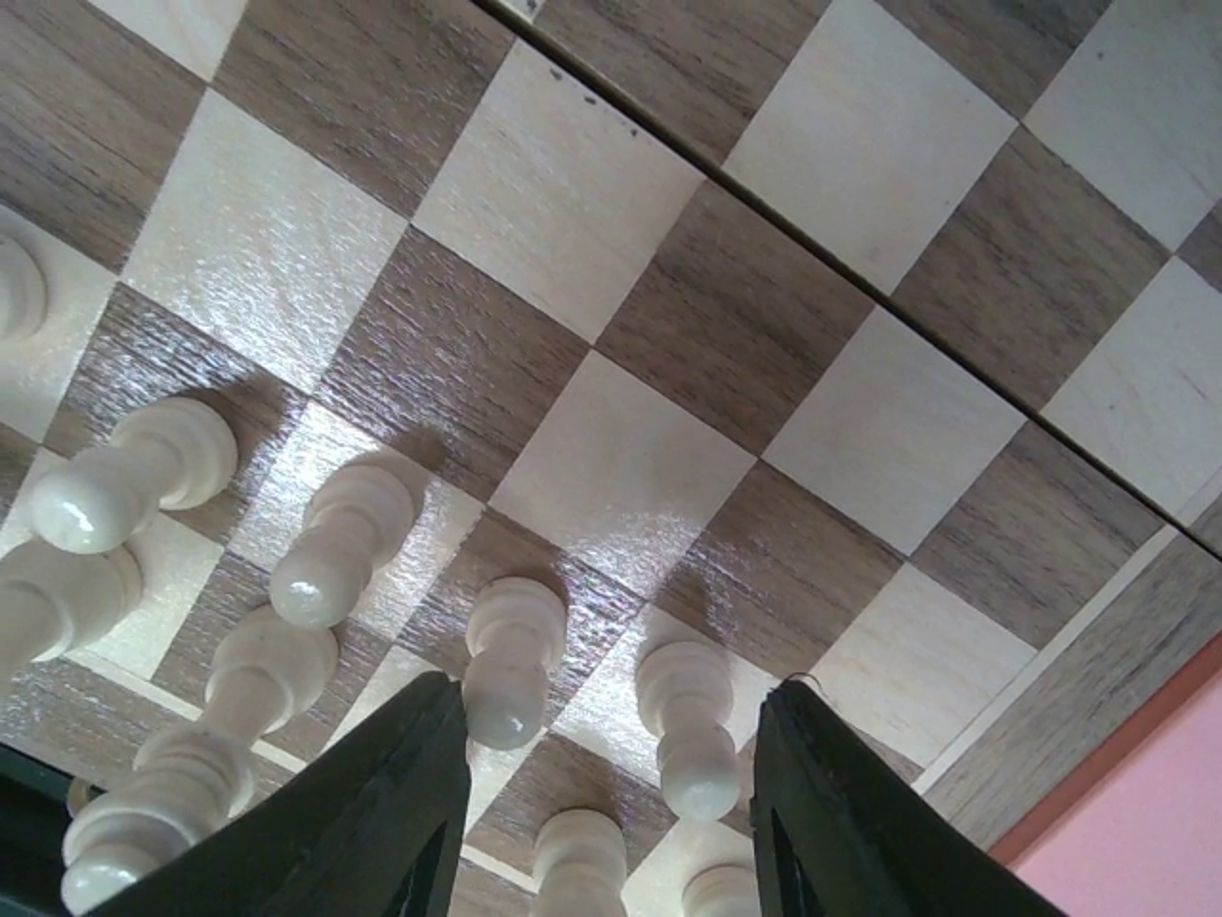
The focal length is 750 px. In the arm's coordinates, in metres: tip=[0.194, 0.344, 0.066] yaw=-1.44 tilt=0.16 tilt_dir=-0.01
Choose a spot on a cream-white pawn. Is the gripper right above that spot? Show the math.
Cream-white pawn: at (167, 457)
Where the gripper would land: (617, 615)
Gap right in the image ≈ -0.061 m
Gap up in the image ≈ 0.031 m
Image right, in the arm's axes = (cos(yaw), sin(yaw)) = (cos(-1.44), sin(-1.44)) = (0.130, -0.991)
Image up, in the arm's axes = (-sin(yaw), cos(yaw)) = (0.991, 0.130)
Move = gap right * image right + gap up * image up = -0.061 * (0.130, -0.991) + 0.031 * (0.991, 0.130) = (0.023, 0.064) m
New position = tip + move = (0.194, 0.344) + (0.023, 0.064) = (0.217, 0.408) m
Distance to move = sqrt(0.023^2 + 0.064^2) = 0.068 m
Lined up (within 0.02 m)? 0.068 >= 0.02, so no
